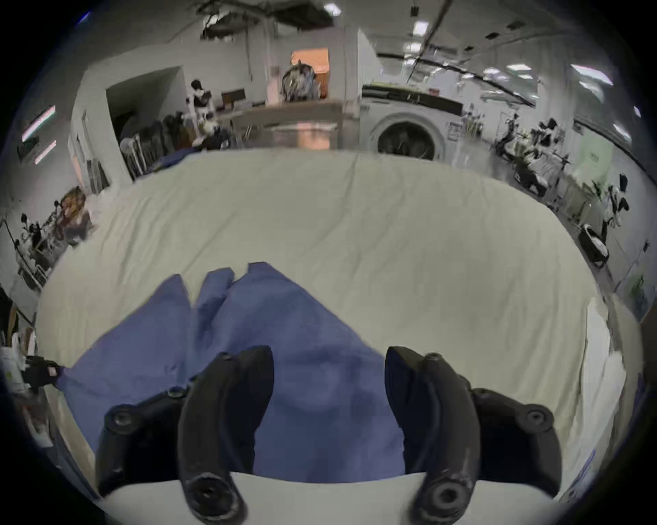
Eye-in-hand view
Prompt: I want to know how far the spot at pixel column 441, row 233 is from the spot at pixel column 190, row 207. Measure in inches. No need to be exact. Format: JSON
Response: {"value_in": 20}

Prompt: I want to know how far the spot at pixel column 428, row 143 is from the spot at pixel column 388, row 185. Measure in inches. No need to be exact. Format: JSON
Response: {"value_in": 34}

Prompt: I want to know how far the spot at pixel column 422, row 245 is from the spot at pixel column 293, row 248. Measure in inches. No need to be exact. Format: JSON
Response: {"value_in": 7}

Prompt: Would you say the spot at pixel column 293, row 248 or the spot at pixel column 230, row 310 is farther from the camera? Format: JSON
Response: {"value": "spot at pixel column 293, row 248"}

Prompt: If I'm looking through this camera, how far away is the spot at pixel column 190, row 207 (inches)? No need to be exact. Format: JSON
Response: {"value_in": 14}

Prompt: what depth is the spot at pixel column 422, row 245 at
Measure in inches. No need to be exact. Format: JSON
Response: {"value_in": 10}

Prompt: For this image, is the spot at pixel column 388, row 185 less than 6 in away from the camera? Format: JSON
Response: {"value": false}

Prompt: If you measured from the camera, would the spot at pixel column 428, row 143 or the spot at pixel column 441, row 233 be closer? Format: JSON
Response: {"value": "spot at pixel column 441, row 233"}

